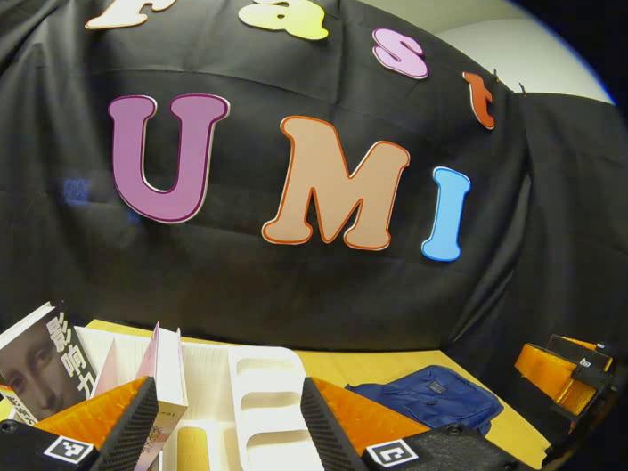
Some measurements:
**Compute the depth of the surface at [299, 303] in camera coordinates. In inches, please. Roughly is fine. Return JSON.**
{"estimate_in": 27}

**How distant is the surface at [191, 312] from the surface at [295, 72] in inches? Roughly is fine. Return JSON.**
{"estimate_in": 28}

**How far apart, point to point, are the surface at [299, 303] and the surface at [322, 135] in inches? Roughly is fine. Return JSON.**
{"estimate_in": 18}

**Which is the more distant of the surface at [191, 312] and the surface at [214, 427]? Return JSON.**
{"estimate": "surface at [191, 312]"}

